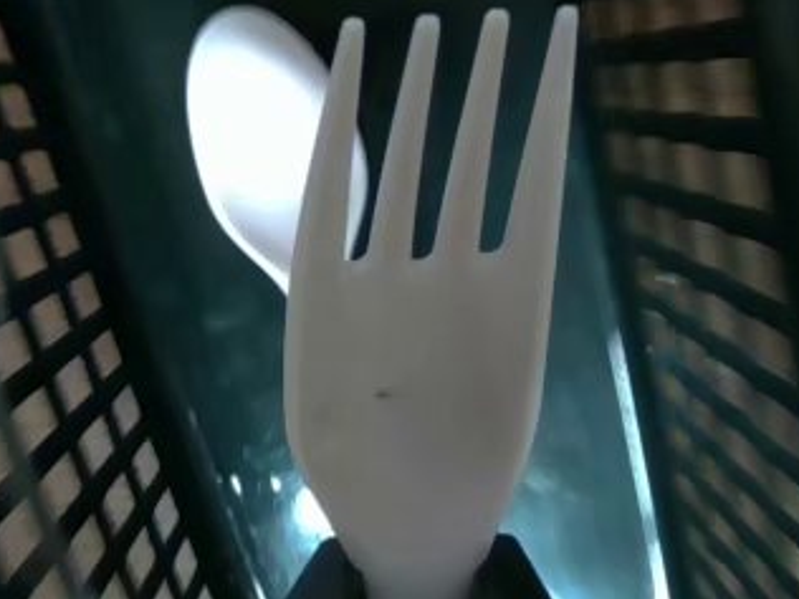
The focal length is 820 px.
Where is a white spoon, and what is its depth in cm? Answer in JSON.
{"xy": [259, 77], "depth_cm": 16.3}
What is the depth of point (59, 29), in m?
0.161
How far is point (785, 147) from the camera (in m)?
0.100
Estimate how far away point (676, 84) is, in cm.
12.3
